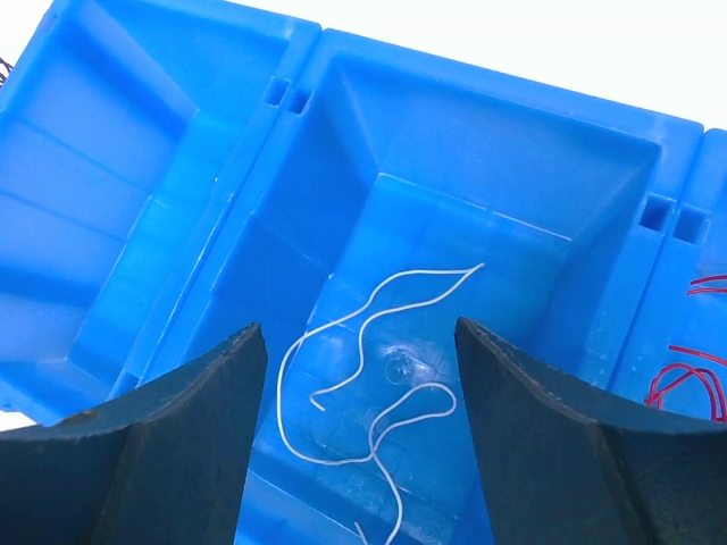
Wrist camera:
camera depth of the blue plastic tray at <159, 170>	0.319 metres
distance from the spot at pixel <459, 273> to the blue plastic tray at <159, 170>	0.225 metres
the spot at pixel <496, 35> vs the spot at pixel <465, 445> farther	The spot at pixel <496, 35>
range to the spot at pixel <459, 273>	0.267 metres
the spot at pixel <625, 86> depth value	0.277 metres
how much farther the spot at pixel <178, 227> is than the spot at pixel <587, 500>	0.247 metres
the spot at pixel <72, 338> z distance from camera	0.304 metres
